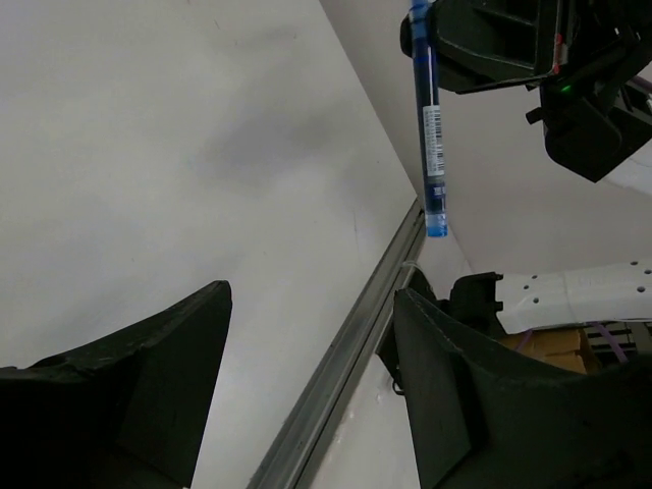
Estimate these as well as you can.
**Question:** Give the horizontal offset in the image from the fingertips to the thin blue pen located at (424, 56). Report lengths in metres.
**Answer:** right 0.047

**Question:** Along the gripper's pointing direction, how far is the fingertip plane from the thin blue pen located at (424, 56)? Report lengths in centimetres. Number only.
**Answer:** 8.9

